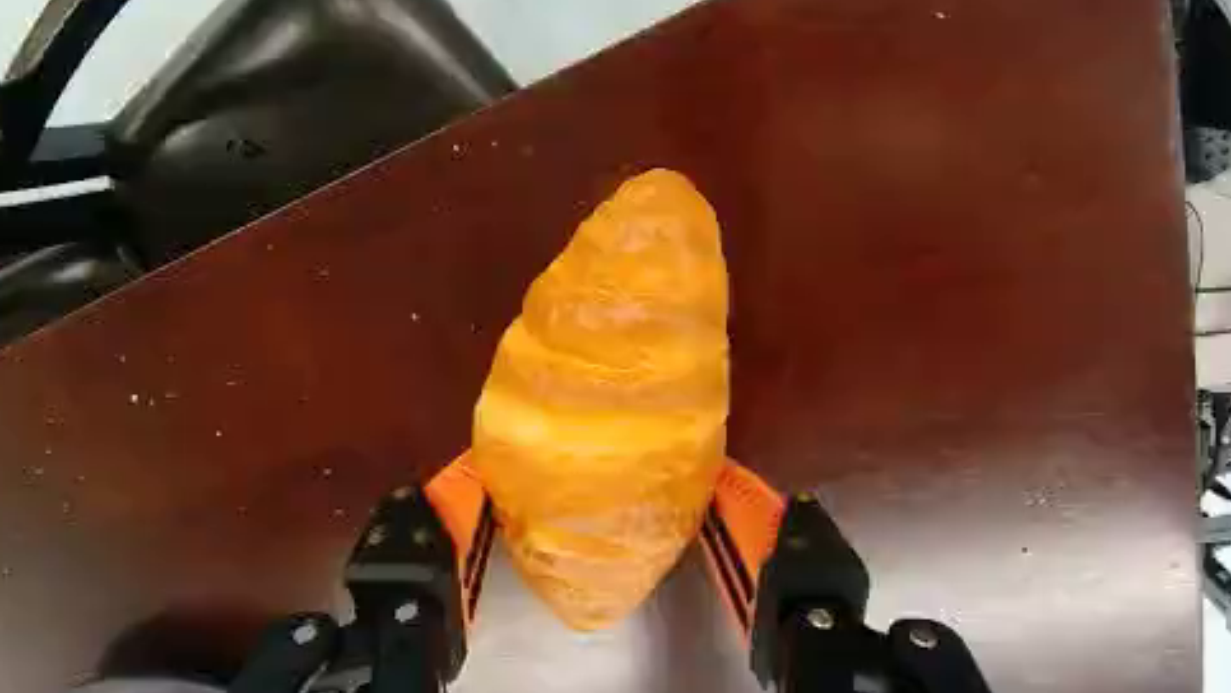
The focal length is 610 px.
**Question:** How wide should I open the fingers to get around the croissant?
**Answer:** 0.060 m

